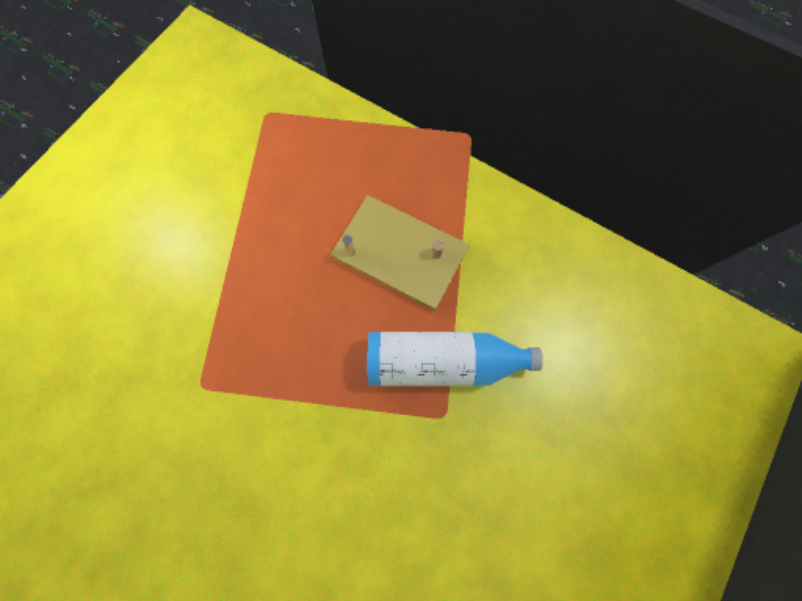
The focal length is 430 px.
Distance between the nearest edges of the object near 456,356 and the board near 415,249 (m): 0.038
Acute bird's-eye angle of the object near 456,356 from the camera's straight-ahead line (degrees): 88
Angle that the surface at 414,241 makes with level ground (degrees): 0
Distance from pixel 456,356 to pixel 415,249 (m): 0.172
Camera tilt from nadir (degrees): 15
